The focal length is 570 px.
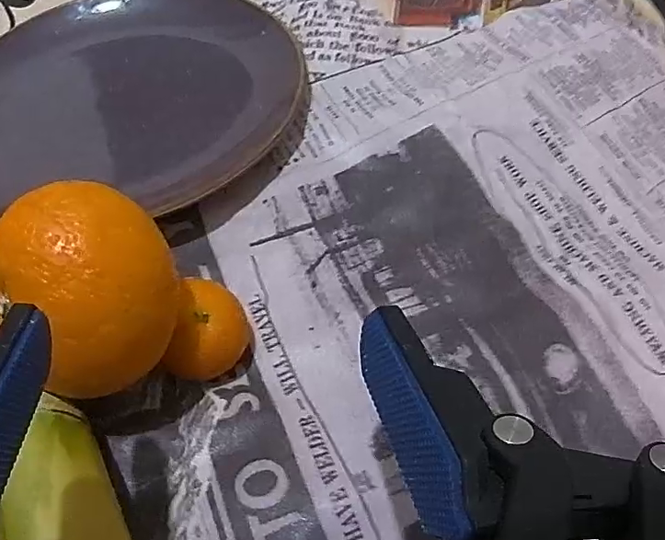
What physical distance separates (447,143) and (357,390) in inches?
4.68

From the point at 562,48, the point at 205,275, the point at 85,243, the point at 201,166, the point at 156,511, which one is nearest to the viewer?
the point at 85,243

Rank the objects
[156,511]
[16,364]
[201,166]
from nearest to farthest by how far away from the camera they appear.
1. [16,364]
2. [156,511]
3. [201,166]

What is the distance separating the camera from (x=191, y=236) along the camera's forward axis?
8.49 inches

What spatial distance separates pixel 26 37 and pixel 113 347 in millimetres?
241

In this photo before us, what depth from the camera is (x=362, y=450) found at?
0.550ft

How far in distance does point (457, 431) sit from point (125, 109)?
0.232 meters

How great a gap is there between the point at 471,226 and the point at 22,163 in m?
0.200

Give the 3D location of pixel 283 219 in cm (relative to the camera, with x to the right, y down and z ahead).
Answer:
(-1.9, -2.0, 22.4)

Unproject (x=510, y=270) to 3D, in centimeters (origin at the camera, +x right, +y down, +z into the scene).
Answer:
(6.7, 0.2, 20.7)

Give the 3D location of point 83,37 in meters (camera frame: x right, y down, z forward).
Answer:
(-0.140, -0.132, 0.282)

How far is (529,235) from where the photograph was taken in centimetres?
21.7

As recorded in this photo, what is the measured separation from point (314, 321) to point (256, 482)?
60 millimetres

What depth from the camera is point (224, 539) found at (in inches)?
5.94

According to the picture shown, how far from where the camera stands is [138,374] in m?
0.148

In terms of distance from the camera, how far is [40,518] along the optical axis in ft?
0.396

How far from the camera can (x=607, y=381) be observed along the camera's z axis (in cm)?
17.8

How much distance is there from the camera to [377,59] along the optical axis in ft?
0.916

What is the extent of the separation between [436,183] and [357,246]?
0.045m

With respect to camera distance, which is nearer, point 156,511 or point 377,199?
point 156,511

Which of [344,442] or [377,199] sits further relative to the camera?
[377,199]

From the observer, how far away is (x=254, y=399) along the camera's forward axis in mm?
179

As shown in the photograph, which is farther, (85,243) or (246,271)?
(246,271)
